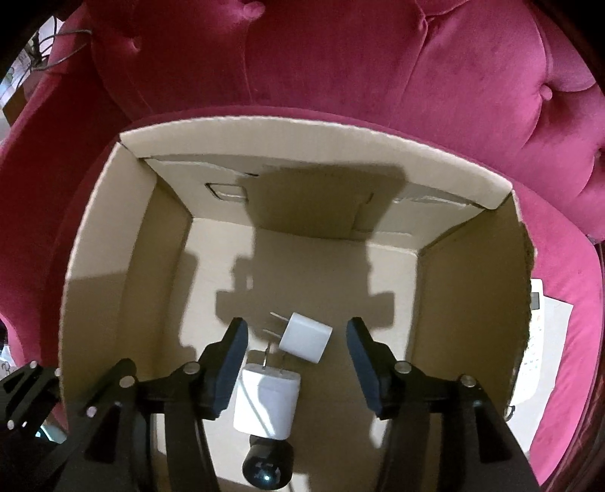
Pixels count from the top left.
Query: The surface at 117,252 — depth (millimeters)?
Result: 105 millimeters from the camera.
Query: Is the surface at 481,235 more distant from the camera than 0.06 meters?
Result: yes
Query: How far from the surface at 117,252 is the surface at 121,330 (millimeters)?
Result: Looks like 50 millimeters.
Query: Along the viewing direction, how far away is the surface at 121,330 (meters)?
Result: 0.111 meters, roughly.
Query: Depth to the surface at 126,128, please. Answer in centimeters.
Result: Approximately 26.9 centimeters.
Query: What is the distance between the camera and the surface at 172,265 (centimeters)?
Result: Maybe 17.5 centimeters.
